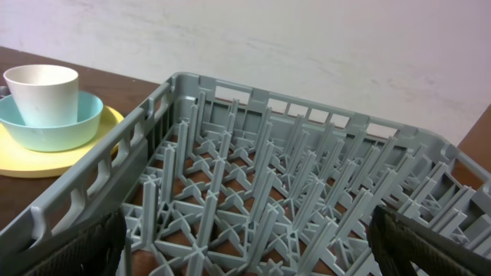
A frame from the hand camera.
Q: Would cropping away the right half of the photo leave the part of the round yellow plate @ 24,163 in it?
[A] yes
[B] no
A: A
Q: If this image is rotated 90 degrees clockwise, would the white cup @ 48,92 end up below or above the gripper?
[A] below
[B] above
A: B
